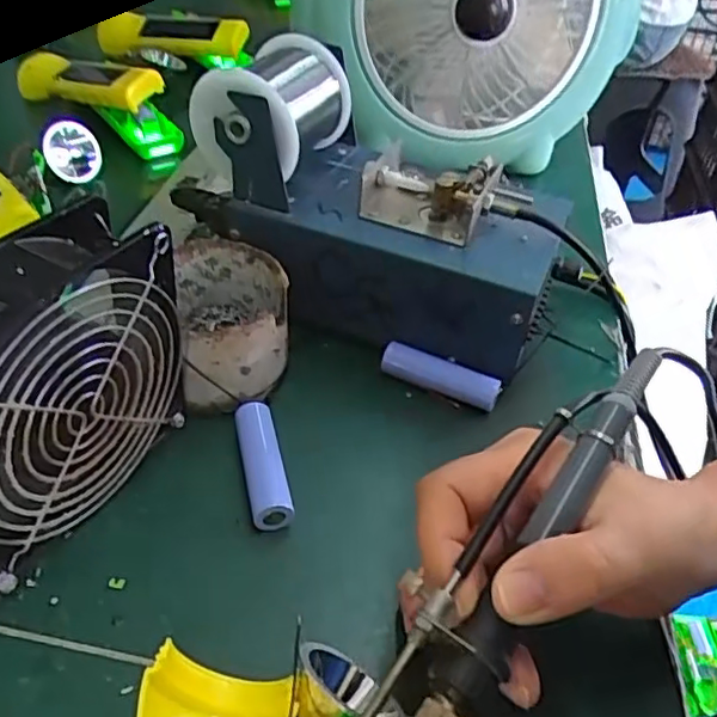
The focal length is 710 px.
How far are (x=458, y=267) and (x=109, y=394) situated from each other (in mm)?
183

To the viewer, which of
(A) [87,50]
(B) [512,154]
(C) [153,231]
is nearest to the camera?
(C) [153,231]

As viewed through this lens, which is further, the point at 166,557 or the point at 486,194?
the point at 486,194

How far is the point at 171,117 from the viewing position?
61.8 cm

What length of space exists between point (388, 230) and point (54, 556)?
0.23 m

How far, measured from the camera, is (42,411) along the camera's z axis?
0.26 meters

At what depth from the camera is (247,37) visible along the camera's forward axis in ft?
2.29

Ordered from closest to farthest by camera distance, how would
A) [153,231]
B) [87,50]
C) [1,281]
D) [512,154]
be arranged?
[1,281] < [153,231] < [512,154] < [87,50]

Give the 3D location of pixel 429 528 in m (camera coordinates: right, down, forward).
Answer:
(0.024, 0.056, 0.236)

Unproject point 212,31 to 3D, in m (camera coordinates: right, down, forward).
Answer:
(-0.149, -0.334, 0.725)

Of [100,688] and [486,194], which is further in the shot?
[486,194]

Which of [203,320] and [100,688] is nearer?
[100,688]

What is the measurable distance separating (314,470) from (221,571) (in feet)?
0.24

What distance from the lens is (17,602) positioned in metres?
0.28

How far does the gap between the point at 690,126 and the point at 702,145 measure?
0.10m

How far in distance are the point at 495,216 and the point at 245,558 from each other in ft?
0.73

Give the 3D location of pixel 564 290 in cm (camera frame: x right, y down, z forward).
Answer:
(12.9, -4.2, 44.4)

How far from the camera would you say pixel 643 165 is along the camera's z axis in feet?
6.94

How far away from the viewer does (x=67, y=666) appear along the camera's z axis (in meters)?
0.27

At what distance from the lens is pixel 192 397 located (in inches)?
14.01

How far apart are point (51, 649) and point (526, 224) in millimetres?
302

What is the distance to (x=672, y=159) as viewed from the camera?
1.71 m

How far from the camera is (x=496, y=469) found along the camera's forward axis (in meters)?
0.25
